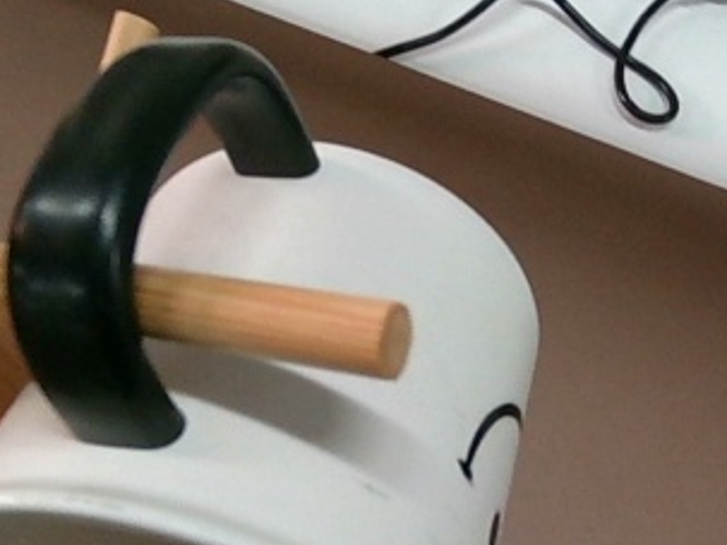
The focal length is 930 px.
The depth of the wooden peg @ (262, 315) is 113 millimeters.
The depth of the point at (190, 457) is 125 millimeters.
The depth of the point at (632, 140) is 526 millimeters.
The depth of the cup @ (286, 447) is 128 millimeters.
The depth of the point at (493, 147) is 517 millimeters.
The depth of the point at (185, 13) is 556 millimeters.
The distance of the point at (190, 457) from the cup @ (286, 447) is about 12 millimeters.
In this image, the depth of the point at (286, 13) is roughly 563 millimeters.
